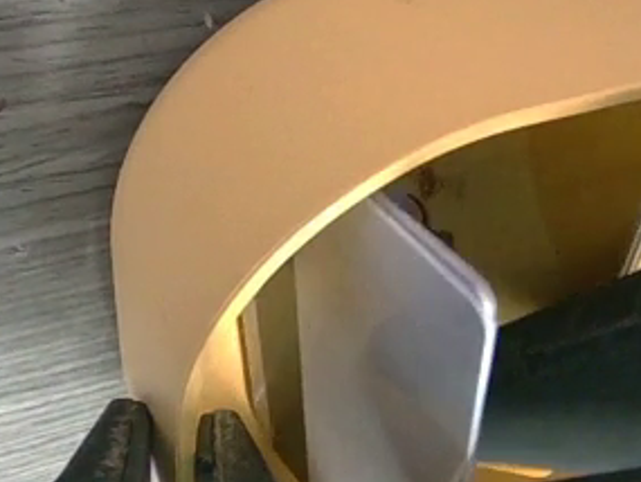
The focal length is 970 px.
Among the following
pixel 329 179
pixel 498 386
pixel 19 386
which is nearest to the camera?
pixel 329 179

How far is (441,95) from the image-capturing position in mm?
106

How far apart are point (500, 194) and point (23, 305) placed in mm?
81

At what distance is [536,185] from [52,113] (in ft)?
0.28

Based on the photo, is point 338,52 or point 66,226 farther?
point 66,226

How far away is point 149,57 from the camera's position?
12.9 centimetres

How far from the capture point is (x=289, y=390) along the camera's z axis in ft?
0.52

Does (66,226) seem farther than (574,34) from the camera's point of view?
Yes

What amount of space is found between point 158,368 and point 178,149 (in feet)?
0.09

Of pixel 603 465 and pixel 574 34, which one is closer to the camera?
pixel 574 34

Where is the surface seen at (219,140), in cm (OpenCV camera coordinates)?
(-1.2, -1.2, 11.4)

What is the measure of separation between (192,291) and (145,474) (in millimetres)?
21

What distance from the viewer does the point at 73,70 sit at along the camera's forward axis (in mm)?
123

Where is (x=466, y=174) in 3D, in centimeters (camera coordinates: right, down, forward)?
(2.3, -1.1, 16.5)

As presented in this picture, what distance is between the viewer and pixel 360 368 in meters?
0.14

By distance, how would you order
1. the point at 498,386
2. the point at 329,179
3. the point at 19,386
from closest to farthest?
the point at 329,179 < the point at 498,386 < the point at 19,386

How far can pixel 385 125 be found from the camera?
10.4 centimetres

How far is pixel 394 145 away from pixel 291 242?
1.4 cm

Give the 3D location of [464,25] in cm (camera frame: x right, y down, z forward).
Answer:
(1.6, -2.4, 11.4)

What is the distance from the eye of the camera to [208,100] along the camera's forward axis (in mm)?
119

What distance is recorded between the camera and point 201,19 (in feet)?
0.42

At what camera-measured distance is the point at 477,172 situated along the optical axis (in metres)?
0.17

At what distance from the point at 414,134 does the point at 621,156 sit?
0.245 ft
